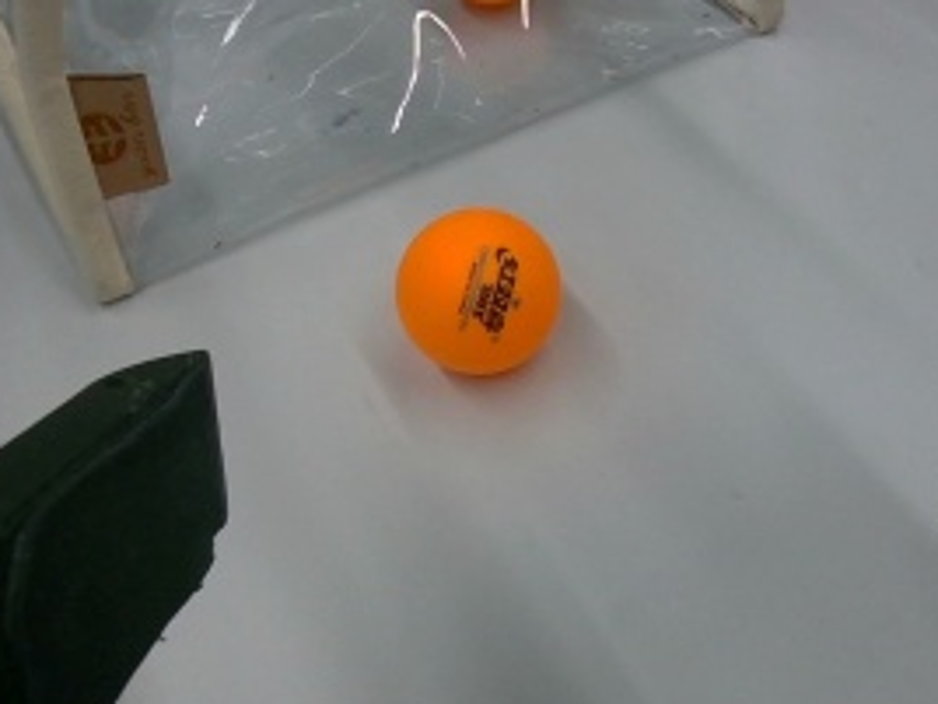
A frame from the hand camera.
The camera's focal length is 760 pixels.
From the image, the width of the orange ping-pong ball at [477, 271] is estimated at four centimetres.
The orange ping-pong ball at [477, 271] is at a depth of seventeen centimetres.
The camera is separated from the bag by twenty-seven centimetres.
The longest side of the small label at [110, 96] is approximately three centimetres.
